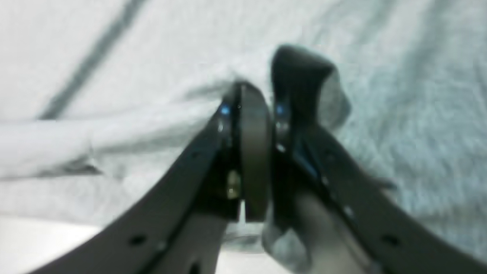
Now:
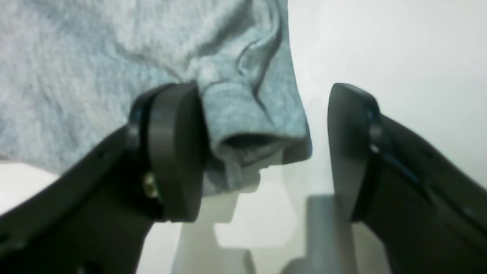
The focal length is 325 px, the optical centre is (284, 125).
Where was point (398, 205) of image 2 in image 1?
on the gripper
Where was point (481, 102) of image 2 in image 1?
out of view
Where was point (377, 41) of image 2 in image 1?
out of view
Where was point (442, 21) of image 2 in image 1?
out of view
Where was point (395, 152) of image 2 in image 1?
on the gripper
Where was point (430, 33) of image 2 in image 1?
out of view
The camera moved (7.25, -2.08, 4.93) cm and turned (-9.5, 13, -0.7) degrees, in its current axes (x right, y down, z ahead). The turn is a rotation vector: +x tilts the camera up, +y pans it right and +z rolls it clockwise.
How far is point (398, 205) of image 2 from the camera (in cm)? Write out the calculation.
In image 1: it moves with the camera, so can't triangulate
Estimated depth ≈ 7.6 cm
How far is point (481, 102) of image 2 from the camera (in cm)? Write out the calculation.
In image 1: out of view, so can't triangulate
Estimated depth ≈ 12.9 cm
